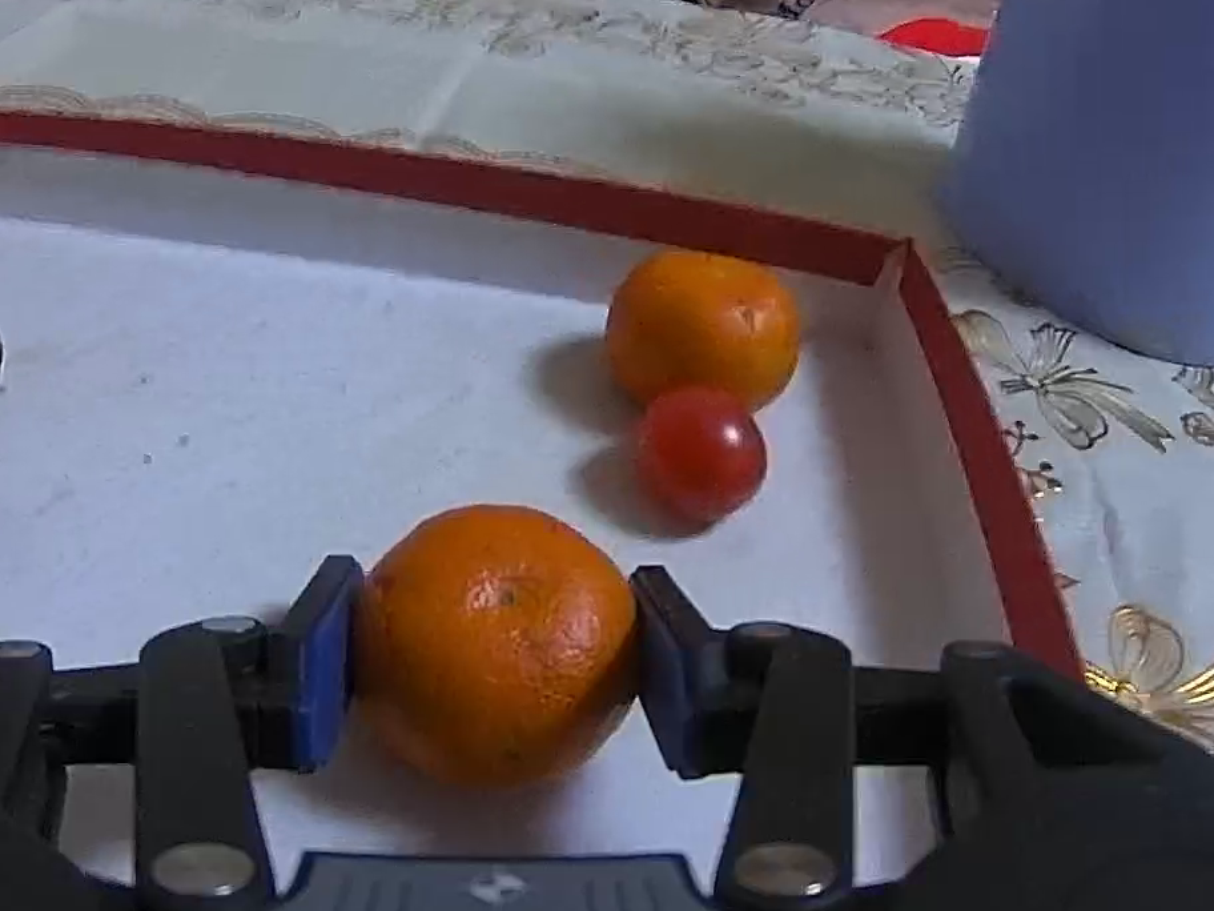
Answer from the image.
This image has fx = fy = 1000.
Question: To bring the orange at (495, 662) to the red tomato at (703, 452), is the motion to the right or to the left in the image?
A: right
B: left
Answer: A

Question: Is the red tomato at (703, 452) too wide to fit between the fingers when they open to 1 cm?
A: No
B: Yes
Answer: B

Question: To bring the blue jug to the red tomato at (703, 452), is the motion to the right or to the left in the image?
A: right
B: left
Answer: B

Question: would the orange at (495, 662) travel farther from the camera or closer to it on its way to the red tomato at (703, 452)?
A: closer
B: farther
Answer: B

Question: To reach the blue jug, which is stationary, would the orange at (495, 662) move closer to the camera or farther from the camera?
A: closer
B: farther
Answer: B

Question: in the photo, does the red tomato at (703, 452) have to go down or up to get to the blue jug?
A: down
B: up
Answer: B

